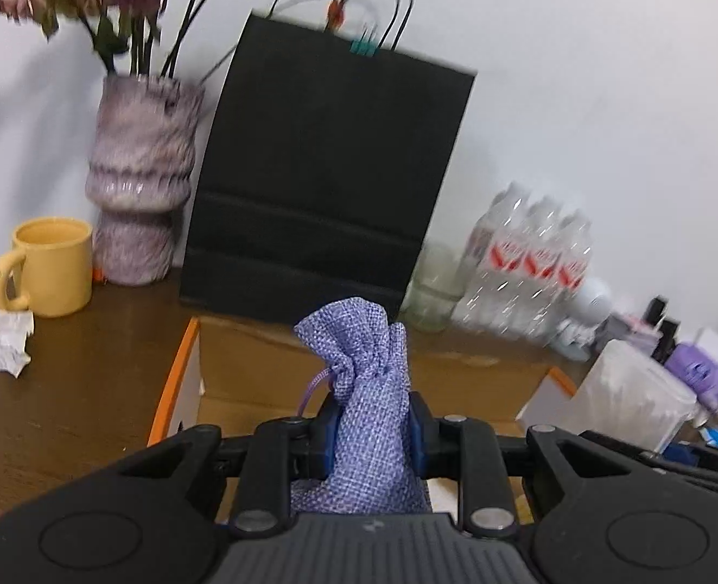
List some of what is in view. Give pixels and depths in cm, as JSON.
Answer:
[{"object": "purple pouch", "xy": [364, 427], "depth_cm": 11.3}, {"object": "cardboard box", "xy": [247, 373], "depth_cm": 30.7}]

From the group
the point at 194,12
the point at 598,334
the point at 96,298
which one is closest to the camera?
the point at 194,12

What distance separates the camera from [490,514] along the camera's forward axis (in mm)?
59

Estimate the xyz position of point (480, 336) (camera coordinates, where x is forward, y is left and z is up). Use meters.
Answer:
(0.589, -0.182, -0.066)

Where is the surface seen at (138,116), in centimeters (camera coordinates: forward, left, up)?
(34.5, 22.9, 18.1)

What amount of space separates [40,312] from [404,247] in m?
0.40

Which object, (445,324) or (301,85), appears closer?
(301,85)

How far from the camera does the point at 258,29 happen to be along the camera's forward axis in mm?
344

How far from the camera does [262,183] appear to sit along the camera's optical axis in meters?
0.41

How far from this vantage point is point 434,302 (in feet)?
1.79

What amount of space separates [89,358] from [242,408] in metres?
0.15

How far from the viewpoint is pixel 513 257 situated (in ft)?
1.77

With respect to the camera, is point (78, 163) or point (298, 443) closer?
point (298, 443)

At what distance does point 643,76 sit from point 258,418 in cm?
76.2

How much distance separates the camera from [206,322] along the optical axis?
0.28 m

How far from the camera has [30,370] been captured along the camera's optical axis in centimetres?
25.5

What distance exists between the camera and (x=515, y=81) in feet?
1.62

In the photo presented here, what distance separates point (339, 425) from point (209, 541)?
0.07m
